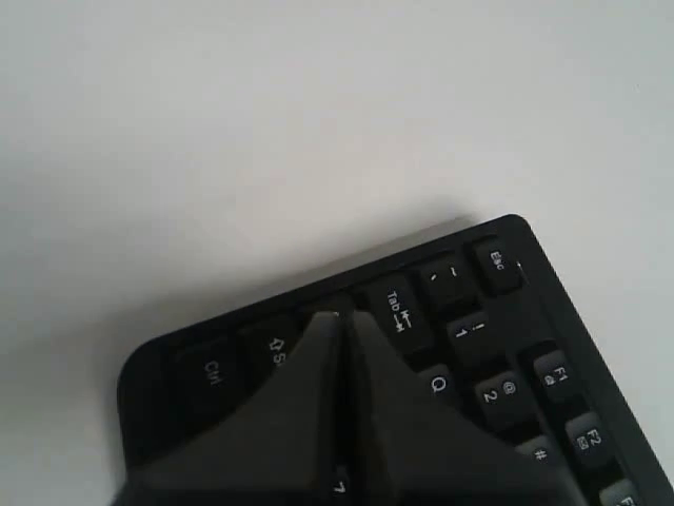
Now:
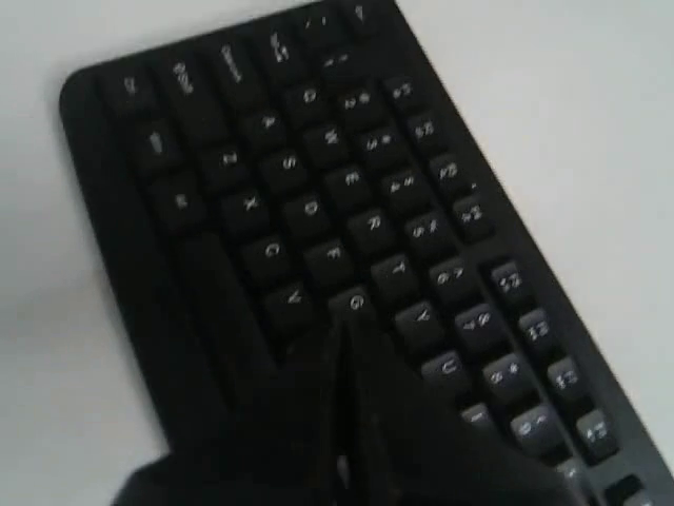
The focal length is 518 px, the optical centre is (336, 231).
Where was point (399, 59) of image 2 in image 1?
[549, 323]
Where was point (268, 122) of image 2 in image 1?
hidden
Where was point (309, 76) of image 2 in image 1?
[438, 351]
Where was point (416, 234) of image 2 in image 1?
out of view
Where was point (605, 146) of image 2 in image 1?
out of view
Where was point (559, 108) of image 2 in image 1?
out of view
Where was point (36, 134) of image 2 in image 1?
[87, 422]
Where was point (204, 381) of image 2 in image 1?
out of view
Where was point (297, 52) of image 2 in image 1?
[423, 316]
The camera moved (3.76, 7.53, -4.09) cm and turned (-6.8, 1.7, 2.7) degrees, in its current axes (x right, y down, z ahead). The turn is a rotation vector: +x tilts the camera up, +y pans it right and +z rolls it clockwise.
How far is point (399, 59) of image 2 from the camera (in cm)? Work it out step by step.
Match in image 1: (549, 323)
Lens distortion: small
Corrected for the turn = (549, 323) rotated by (6.8, -1.7, -2.7) degrees = (531, 250)
Shift in y = 250 - 59 = 191 px
Pixels from centre = 250 - 231 = 19 px
Depth = (focal length * move down - pixels from centre * move ahead) / shift = (518 * 7.53 - 19 * (-4.09)) / 191 = (3900.54 - (-77.71)) / 191 = 3978.25 / 191 = 20.8 cm
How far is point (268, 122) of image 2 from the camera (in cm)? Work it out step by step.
Match in image 1: hidden, so can't triangulate
Depth: about 19.1 cm
